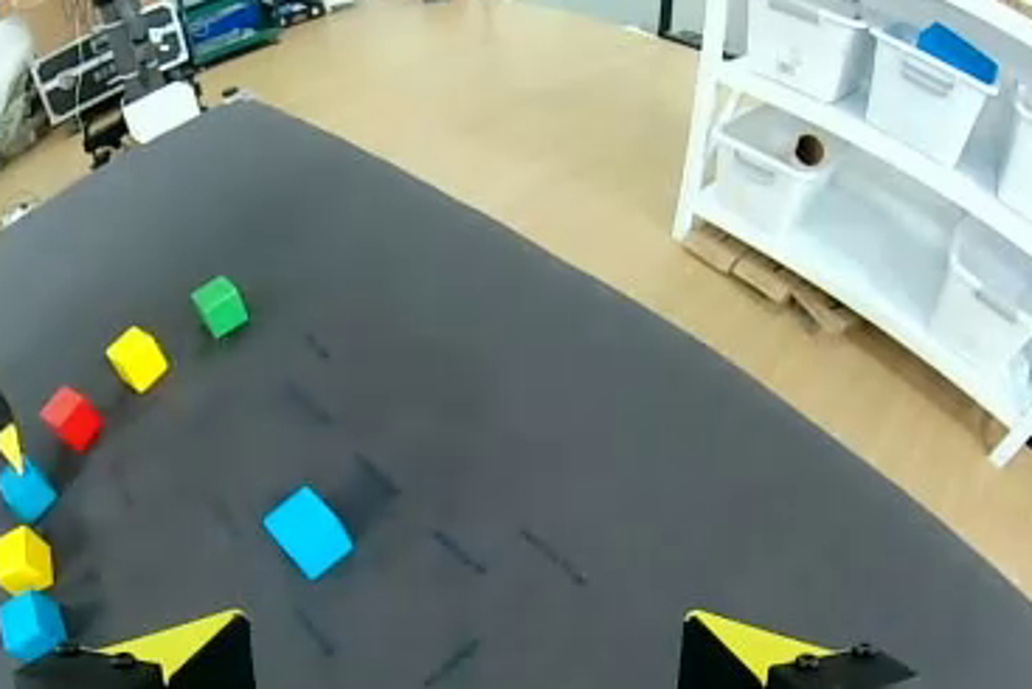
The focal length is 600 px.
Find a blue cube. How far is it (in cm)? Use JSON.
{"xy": [310, 532], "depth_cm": 27.9}
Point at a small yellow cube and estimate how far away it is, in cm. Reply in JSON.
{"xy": [23, 558], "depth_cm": 26.6}
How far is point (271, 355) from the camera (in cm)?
39.4
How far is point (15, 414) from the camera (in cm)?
37.4
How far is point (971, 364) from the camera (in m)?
1.06
